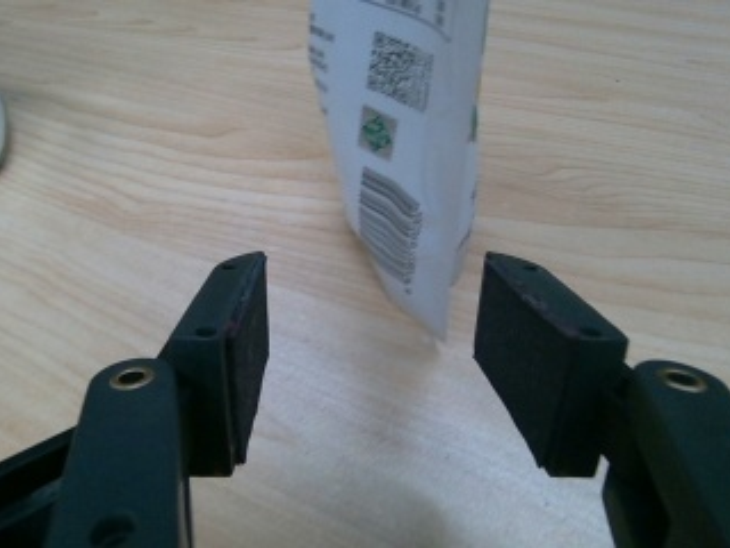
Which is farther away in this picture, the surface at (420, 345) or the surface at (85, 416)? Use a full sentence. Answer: In this photo, of the surface at (420, 345) and the surface at (85, 416), the more distant one is the surface at (420, 345).
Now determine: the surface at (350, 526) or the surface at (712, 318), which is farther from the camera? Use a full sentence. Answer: Of the surface at (350, 526) and the surface at (712, 318), the one with the larger depth is the surface at (712, 318).
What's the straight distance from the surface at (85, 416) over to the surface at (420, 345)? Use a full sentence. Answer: From the surface at (85, 416) to the surface at (420, 345) it is 4.5 in.
